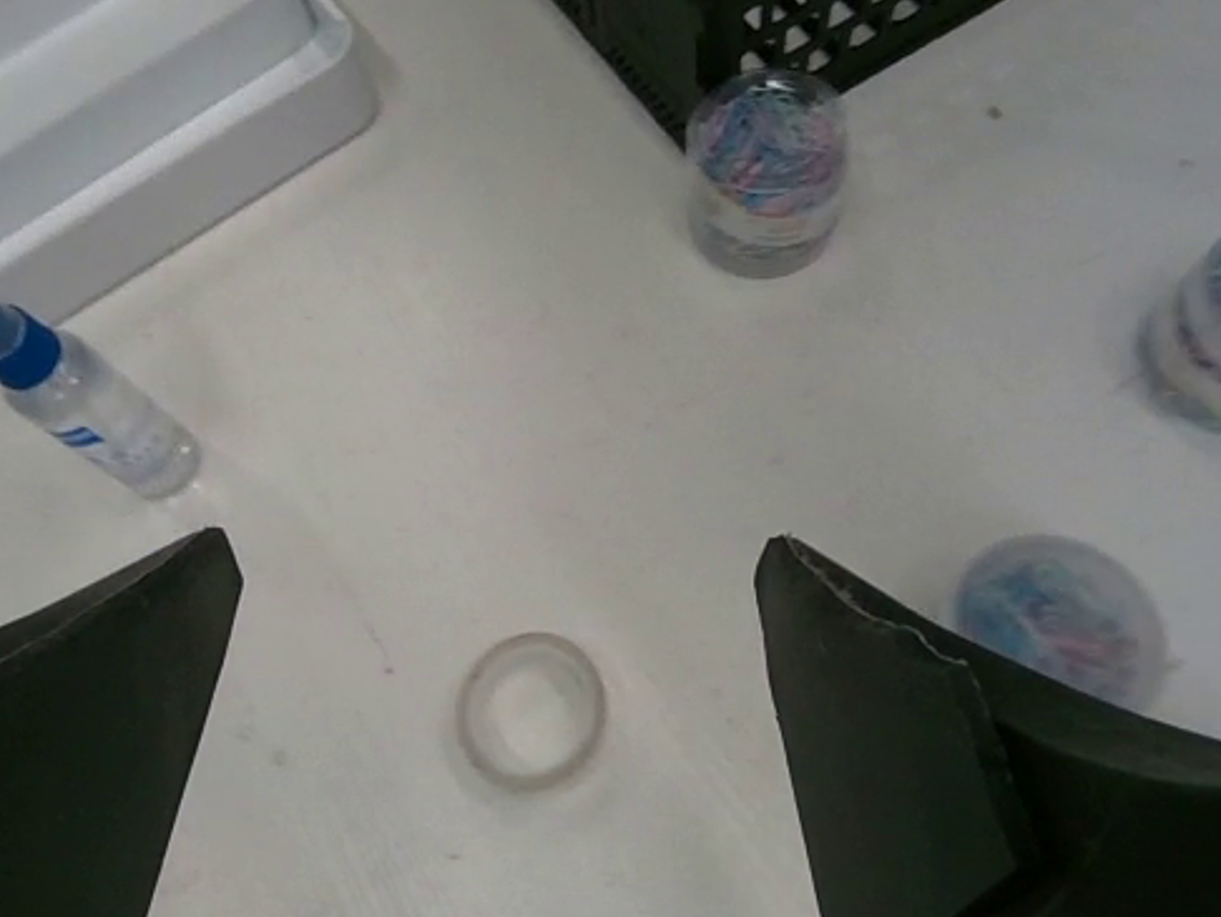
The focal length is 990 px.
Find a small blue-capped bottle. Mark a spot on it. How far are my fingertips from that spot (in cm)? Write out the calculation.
Where the fingertips would meet: pixel (494, 561), depth ≈ 14.9 cm
Small blue-capped bottle: pixel (51, 375), depth ≈ 31.0 cm
Forward = object depth − fingertip depth = 31.0 − 14.9 = 16.1 cm
Right of the fingertips ≈ -14.7 cm
Down from the fingertips ≈ -4.1 cm
Straight-line distance = √(forward² + right² + down²) = √(16.1² + (-14.7)² + (-4.1)²) = 22.2 cm
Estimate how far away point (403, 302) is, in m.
0.41
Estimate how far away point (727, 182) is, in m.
0.35
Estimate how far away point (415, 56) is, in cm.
46.1
